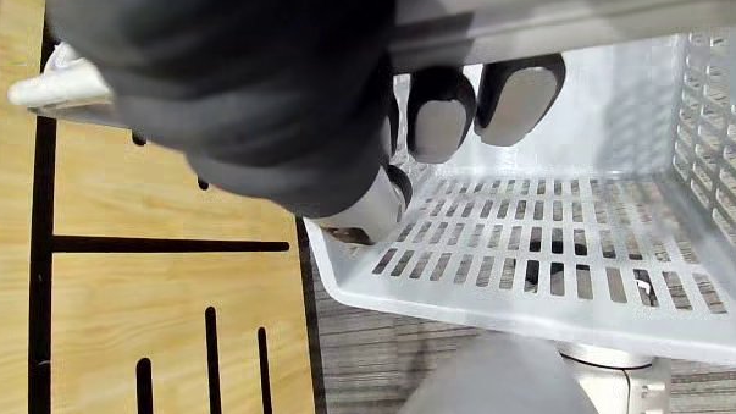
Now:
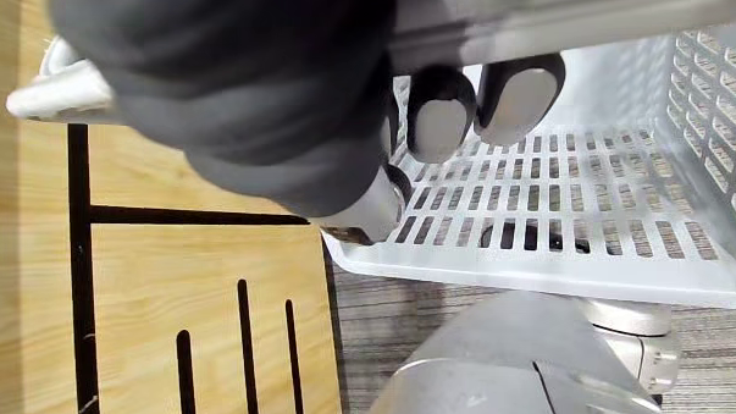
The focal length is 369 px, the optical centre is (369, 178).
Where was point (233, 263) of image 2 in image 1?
[203, 290]
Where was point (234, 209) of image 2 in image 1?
[208, 237]
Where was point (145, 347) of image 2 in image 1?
[103, 375]
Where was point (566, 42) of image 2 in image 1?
on the gripper
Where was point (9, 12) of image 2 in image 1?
out of view
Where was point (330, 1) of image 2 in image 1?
on the gripper
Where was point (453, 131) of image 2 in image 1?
on the gripper
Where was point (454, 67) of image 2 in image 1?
on the gripper
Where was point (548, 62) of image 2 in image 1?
on the gripper
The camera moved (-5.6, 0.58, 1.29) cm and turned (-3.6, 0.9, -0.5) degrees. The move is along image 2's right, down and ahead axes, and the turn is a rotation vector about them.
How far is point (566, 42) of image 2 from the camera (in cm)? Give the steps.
Same point in image 1: it moves with the camera, so can't triangulate
Depth ~ 7.6 cm
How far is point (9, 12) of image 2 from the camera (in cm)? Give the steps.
Same point in image 1: out of view, so can't triangulate
Depth ~ 31.8 cm
